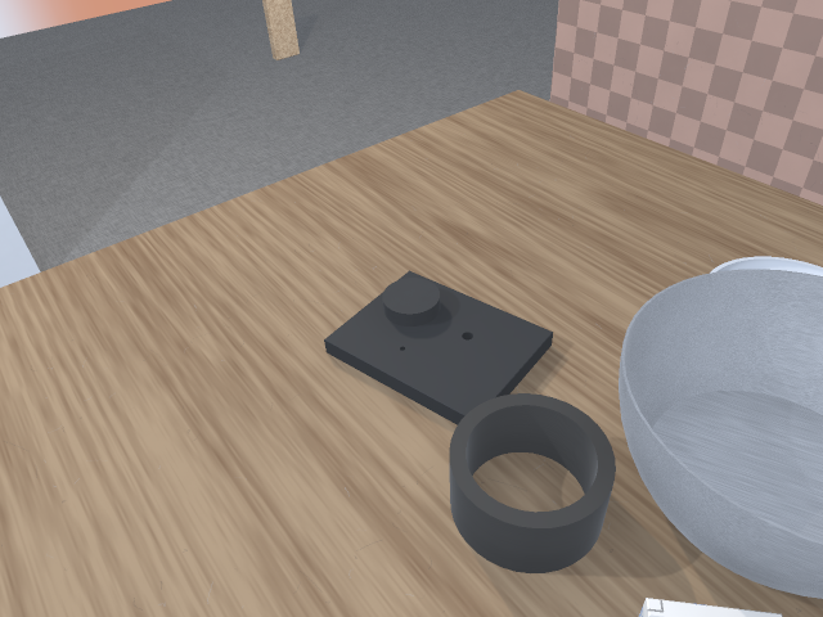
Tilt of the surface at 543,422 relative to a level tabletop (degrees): 90°
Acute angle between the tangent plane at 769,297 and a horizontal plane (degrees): 82°
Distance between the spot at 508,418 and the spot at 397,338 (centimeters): 12.9 cm
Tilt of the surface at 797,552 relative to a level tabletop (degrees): 86°
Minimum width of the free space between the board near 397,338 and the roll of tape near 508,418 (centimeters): 1.3 cm
